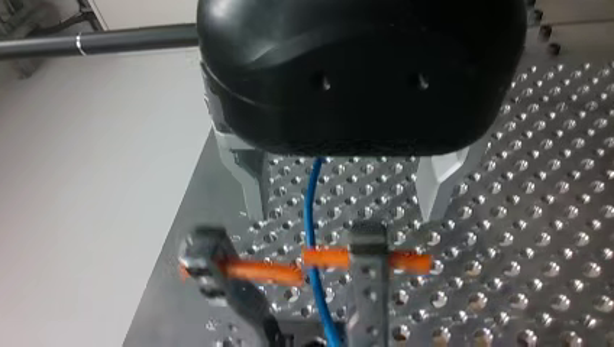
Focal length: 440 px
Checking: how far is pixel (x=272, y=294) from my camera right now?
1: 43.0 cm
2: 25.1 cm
2
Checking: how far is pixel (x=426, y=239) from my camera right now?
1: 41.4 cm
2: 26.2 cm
2
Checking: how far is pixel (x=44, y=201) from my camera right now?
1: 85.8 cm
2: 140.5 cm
2
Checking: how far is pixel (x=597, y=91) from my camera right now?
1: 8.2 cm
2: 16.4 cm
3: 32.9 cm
3
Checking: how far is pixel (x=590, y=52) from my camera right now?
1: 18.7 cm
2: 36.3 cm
2
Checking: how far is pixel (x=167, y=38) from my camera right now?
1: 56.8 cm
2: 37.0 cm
1
